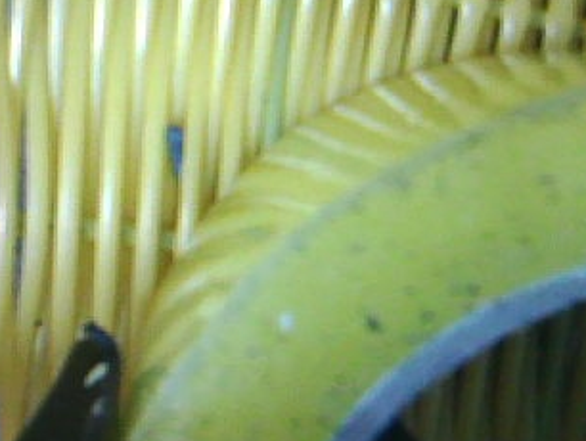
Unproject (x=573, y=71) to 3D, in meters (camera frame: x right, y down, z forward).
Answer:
(0.025, -0.014, 0.088)

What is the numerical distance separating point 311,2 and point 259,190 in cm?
3.3

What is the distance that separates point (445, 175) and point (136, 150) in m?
0.061

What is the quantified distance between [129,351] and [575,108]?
7.5 cm

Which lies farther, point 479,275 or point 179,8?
point 179,8

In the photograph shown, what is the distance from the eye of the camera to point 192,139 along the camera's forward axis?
5.13 inches

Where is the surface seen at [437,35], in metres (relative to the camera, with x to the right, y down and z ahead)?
(0.020, -0.026, 0.132)

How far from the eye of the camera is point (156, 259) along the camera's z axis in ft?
0.432

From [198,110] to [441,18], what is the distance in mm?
36

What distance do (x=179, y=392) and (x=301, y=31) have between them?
0.064 meters

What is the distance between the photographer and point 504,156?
81 mm

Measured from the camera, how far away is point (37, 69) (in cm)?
12.2

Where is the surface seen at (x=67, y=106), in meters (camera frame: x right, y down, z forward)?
(-0.031, -0.015, 0.125)

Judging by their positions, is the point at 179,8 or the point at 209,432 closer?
the point at 209,432

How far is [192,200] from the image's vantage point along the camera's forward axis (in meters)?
0.132

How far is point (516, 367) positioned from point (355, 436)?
0.203 feet

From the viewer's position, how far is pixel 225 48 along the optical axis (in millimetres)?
129

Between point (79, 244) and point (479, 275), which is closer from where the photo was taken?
point (479, 275)

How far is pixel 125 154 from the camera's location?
5.11 inches

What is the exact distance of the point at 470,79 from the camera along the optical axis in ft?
0.349

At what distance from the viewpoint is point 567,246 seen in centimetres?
8.1
